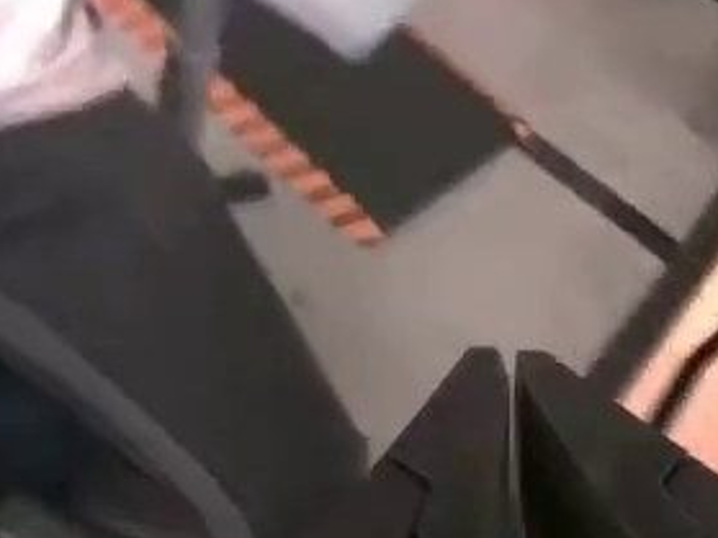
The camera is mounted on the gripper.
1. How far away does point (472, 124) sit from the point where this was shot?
1.66 m
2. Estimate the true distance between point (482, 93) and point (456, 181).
0.26 m
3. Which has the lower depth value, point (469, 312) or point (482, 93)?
point (469, 312)
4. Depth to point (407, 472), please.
0.07 m
